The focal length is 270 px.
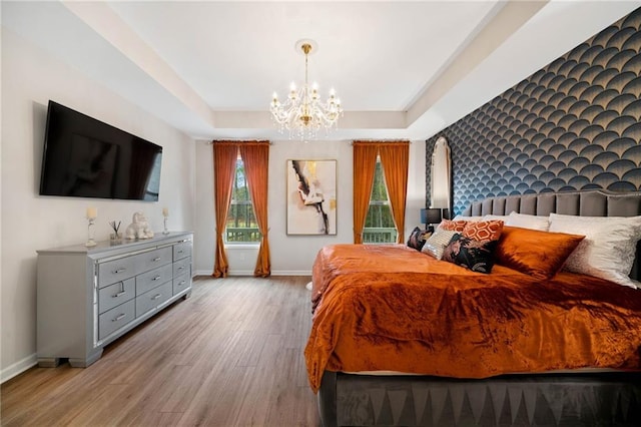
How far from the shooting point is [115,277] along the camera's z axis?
244 centimetres

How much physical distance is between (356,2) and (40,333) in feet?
11.9

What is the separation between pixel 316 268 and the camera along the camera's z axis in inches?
109

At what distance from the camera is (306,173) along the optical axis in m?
5.15

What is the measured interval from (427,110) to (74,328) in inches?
172

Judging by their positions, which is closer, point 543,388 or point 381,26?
point 543,388

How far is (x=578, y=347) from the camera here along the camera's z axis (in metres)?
1.40

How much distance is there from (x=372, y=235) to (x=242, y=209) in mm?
2586

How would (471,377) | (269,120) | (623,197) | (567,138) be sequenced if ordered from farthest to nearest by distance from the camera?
(269,120) → (567,138) → (623,197) → (471,377)

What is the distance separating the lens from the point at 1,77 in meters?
1.95

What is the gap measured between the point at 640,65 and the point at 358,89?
8.50ft

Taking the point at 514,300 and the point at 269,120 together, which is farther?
the point at 269,120

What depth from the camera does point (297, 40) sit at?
2.57 m

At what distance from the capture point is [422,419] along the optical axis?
56.6 inches

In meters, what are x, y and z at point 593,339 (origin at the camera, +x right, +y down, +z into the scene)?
(1.41, 0.65, 1.39)

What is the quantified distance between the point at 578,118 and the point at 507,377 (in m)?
2.11

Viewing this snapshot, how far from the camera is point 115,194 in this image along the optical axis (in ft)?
9.87

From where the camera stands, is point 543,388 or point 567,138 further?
point 567,138

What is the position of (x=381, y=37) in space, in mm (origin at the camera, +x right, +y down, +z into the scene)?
(576, -1671, 2559)

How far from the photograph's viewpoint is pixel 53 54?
2.33 metres

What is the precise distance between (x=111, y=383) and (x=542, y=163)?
158 inches

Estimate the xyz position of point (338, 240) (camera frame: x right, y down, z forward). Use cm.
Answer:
(34, 51, 522)

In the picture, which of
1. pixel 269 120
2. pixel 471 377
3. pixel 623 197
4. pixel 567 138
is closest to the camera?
pixel 471 377
